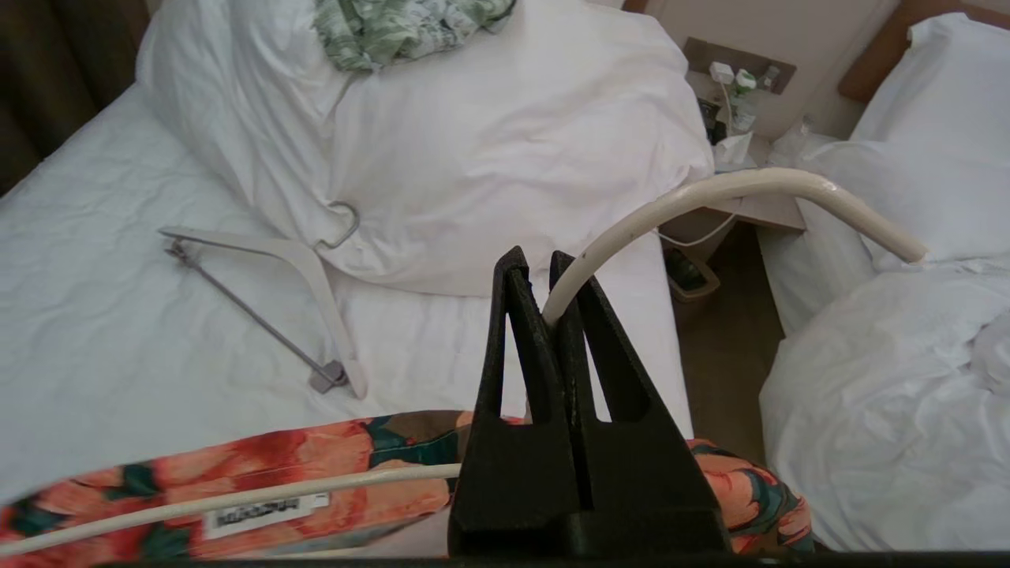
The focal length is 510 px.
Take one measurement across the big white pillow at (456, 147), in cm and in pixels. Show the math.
True span ≈ 98.4 cm
Edge pixels: (191, 147), (708, 147)
Apparent span = 708 - 191 = 517 px
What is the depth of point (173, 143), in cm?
99.5
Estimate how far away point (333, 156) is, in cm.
81.2
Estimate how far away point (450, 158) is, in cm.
77.7
